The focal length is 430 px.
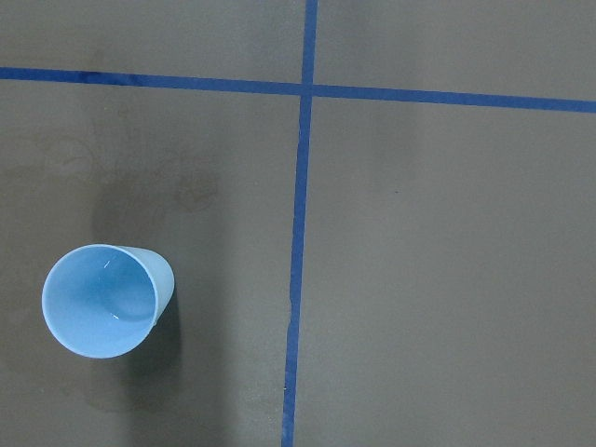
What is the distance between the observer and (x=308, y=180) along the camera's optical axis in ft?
1.227

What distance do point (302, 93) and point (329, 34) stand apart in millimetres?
56

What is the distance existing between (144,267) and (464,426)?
0.310 m

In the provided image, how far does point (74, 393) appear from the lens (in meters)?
0.375

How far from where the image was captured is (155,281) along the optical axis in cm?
29.3

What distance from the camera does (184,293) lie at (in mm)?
375

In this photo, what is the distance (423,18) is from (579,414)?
1.253 feet

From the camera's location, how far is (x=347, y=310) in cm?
37.8

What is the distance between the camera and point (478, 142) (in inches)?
14.86

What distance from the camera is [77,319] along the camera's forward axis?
316 millimetres

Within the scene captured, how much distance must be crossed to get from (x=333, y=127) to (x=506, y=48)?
16.6 centimetres

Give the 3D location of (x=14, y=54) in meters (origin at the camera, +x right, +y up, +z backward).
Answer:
(-0.242, 0.143, -0.364)

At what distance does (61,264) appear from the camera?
0.955 ft

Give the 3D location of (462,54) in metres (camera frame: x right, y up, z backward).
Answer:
(0.143, 0.146, -0.375)

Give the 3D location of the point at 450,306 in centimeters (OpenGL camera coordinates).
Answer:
(13.5, -7.5, -38.1)

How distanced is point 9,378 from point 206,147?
26.5cm

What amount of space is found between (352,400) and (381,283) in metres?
0.107

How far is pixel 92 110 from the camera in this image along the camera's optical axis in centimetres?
36.7
